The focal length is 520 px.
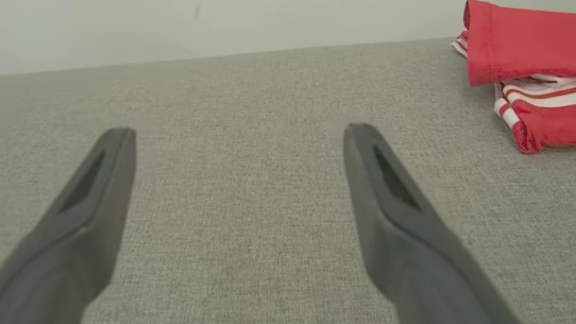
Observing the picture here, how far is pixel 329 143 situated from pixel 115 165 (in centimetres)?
22.8

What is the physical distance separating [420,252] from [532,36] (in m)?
0.32

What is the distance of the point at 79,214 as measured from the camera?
0.277 ft

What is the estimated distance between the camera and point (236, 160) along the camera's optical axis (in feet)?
1.01

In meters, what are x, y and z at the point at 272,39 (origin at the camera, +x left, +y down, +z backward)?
(0.018, -0.152, -0.634)

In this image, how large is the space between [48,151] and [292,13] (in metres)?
0.37

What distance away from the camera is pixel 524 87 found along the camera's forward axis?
12.62 inches

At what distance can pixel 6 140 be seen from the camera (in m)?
0.35

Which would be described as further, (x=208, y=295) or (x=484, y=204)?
(x=484, y=204)

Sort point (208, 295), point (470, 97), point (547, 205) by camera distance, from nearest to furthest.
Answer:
1. point (208, 295)
2. point (547, 205)
3. point (470, 97)

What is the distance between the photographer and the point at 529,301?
0.719 ft

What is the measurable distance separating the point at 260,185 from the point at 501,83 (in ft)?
0.54

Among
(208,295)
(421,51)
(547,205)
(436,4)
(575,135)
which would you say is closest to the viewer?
(208,295)

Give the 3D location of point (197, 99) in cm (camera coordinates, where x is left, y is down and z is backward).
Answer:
(6.7, -4.7, -38.2)

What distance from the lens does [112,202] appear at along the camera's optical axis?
0.09 meters

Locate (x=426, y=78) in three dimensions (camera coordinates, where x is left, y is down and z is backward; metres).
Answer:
(-0.103, -0.062, -0.385)

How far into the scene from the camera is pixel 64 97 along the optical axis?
0.41m

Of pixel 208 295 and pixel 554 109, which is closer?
pixel 208 295

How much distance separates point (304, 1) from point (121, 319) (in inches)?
18.50

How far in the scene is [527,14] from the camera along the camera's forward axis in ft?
1.25

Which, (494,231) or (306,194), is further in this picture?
(306,194)

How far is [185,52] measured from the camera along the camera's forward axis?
2.118ft

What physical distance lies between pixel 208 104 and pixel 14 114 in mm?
156
